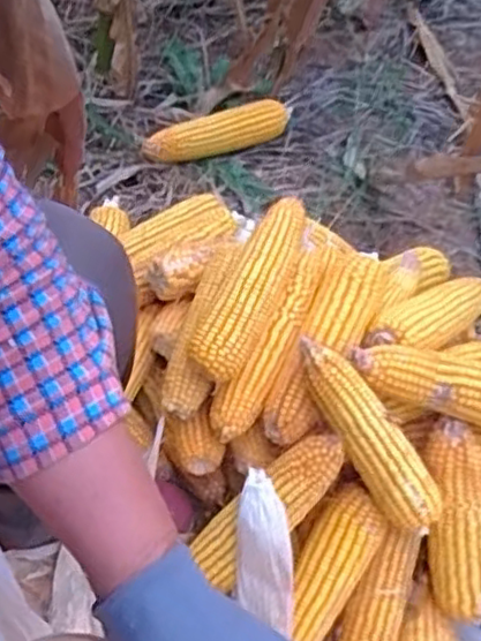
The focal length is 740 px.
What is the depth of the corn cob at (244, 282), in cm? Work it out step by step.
Opposite edges: (302, 202), (204, 374)
Actual size ≈ 19.5 cm
Size in pixels = √((302 − 204)² + (374 − 202)²) = 198 px
Distance from the camera = focal length × actual size / size in pixels = 740 × 19.5 / 198 = 72.9 cm
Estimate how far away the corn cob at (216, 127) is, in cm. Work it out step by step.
Opposite edges: (142, 154), (291, 112)
Actual size ≈ 22.5 cm
Size in pixels = √((291 − 142)² + (154 − 112)²) = 155 px
Distance from the camera = focal length × actual size / size in pixels = 740 × 22.5 / 155 = 107.4 cm
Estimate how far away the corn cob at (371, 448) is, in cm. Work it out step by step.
Opposite edges: (307, 337), (428, 531)
Actual size ≈ 21.2 cm
Size in pixels = √((428 − 307)² + (531 − 337)²) = 229 px
Distance from the camera = focal length × actual size / size in pixels = 740 × 21.2 / 229 = 68.5 cm
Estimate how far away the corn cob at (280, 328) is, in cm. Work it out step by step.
Opposite edges: (328, 241), (218, 438)
Actual size ≈ 23.1 cm
Size in pixels = √((328 − 218)² + (438 − 241)²) = 226 px
Distance from the camera = focal length × actual size / size in pixels = 740 × 23.1 / 226 = 75.6 cm
